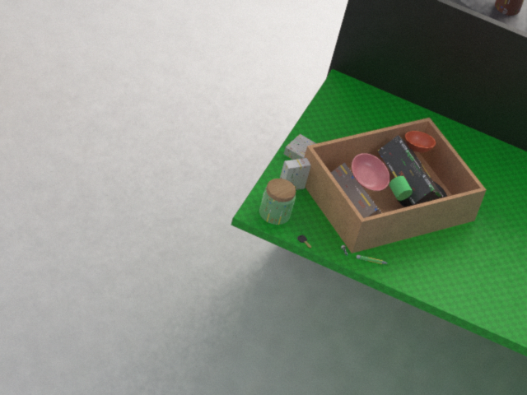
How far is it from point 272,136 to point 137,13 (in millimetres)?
737

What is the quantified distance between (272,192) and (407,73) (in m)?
0.704

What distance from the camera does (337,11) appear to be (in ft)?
23.003

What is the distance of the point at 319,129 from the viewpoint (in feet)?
17.622

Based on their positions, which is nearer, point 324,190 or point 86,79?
point 324,190

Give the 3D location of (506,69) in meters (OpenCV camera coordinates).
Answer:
(0.681, -0.360, 5.328)

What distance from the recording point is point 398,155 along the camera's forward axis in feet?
17.061

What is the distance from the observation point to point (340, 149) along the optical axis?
5195 mm

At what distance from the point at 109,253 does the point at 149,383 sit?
0.527m

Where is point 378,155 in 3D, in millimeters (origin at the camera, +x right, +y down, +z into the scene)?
(321, -116, 5304)

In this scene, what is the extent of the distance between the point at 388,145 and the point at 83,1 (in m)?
1.922

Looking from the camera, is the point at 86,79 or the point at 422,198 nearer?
the point at 422,198

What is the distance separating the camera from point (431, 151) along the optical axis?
5.318 metres

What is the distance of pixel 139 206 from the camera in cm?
609.1

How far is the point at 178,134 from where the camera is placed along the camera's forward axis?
6.370 metres

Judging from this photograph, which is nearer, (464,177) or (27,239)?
(464,177)

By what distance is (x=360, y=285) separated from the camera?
6028mm
